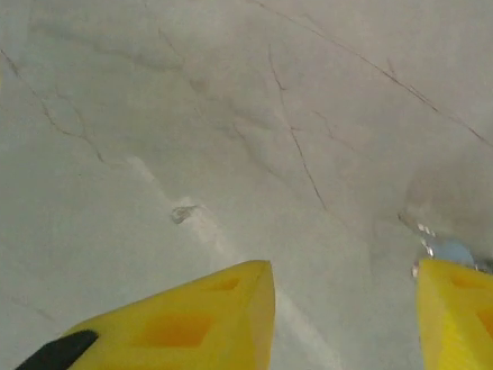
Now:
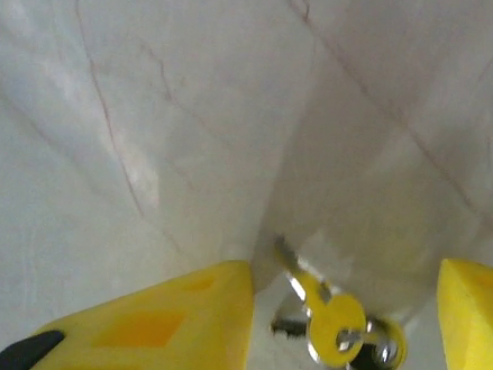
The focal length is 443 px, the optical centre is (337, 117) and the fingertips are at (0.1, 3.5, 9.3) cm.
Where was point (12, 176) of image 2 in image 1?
[256, 197]
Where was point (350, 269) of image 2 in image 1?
[452, 225]
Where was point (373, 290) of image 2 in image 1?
[471, 238]
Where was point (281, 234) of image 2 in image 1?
[404, 208]
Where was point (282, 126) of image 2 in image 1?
[393, 140]
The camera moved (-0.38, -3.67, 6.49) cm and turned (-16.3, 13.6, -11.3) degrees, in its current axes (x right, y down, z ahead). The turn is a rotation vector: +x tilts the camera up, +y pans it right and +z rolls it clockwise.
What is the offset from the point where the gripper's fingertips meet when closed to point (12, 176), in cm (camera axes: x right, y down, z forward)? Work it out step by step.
Same point in image 1: (256, 197)
Lens distortion: small
Corrected for the turn = (256, 197) rotated by (16.3, -13.6, 11.3) degrees = (138, 42)
Shift in y = 42 - 176 = -134 px
Pixels from centre = 42 - 117 = -75 px
Depth = (focal length * move down - pixels from centre * move ahead) / shift = (443 * (-3.67) - (-75) * 6.49) / (-134) = (-1625.81 - (-486.75)) / (-134) = -1139.06 / (-134) = 8.5 cm
Right of the camera = (x - centre x) * depth / focal length = (12 - 337) * 8.5 / 443 = -6.2 cm
Down from the camera = (y - centre y) * depth / focal length = (176 - 117) * 8.5 / 443 = 1.1 cm
From the fingertips = (right, down, depth) - fingertips = (-6.2, 1.1, 8.5) - (0.1, 3.5, 9.3) = (-6.3, -2.4, -0.8) cm
Between the fingers? no
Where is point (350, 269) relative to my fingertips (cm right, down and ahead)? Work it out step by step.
Same point in image 1: (452, 225)
Lens distortion: small
Corrected for the turn = (452, 225) rotated by (16.3, -13.6, 11.3) degrees = (333, 105)
Shift in y = 105 - 269 = -164 px
Pixels from centre = 105 - 117 = -12 px
Depth = (focal length * move down - pixels from centre * move ahead) / shift = (443 * (-3.67) - (-12) * 6.49) / (-164) = (-1625.81 - (-77.88)) / (-164) = -1547.93 / (-164) = 9.4 cm
Right of the camera = (x - centre x) * depth / focal length = (350 - 337) * 9.4 / 443 = 0.3 cm
Down from the camera = (y - centre y) * depth / focal length = (269 - 117) * 9.4 / 443 = 3.2 cm
From the fingertips = (right, down, depth) - fingertips = (0.3, 3.2, 9.4) - (0.1, 3.5, 9.3) = (0.2, -0.3, 0.1) cm
Between the fingers? yes
